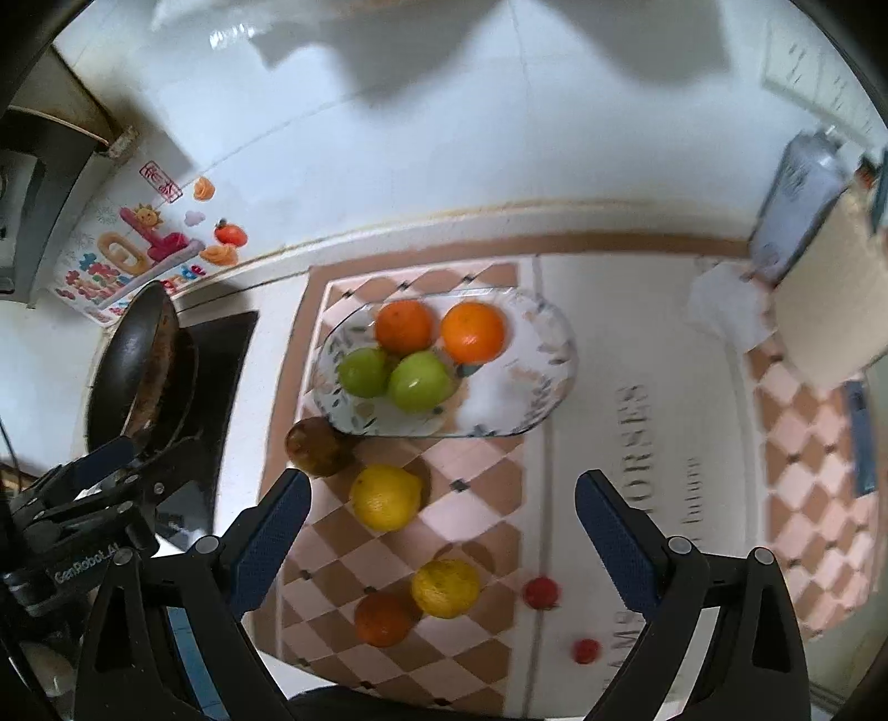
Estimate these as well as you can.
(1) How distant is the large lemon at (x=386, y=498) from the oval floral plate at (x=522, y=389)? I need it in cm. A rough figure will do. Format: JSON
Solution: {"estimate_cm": 16}
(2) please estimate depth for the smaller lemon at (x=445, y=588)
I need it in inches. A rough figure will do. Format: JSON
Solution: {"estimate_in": 9}
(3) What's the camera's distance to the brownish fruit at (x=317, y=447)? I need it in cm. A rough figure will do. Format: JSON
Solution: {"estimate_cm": 31}
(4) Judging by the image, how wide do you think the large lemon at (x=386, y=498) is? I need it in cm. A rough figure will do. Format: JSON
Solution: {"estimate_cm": 6}
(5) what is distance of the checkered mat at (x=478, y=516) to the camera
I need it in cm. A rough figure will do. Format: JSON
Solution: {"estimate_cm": 30}
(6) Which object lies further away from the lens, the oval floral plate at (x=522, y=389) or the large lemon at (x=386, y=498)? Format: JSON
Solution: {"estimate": "oval floral plate"}
